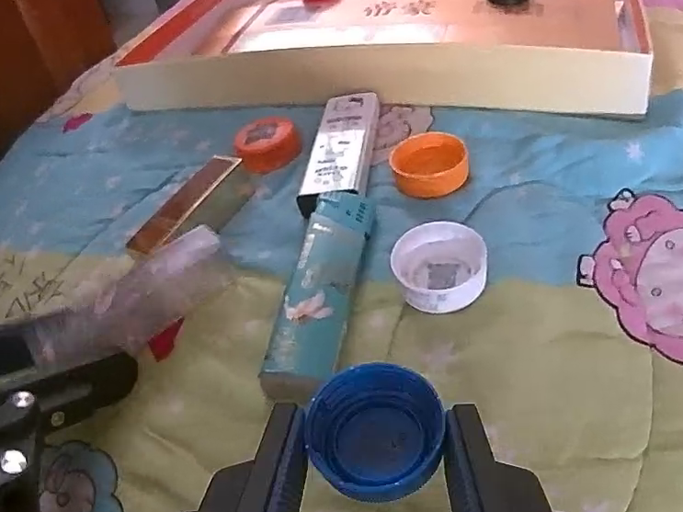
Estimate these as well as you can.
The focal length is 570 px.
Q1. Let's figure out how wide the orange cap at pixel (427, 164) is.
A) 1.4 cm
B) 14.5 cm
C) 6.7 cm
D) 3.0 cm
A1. D

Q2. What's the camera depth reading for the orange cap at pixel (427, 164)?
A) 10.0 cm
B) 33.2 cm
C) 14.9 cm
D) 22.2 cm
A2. D

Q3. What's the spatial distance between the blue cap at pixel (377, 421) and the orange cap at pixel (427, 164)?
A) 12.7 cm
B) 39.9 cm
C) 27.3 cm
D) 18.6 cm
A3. A

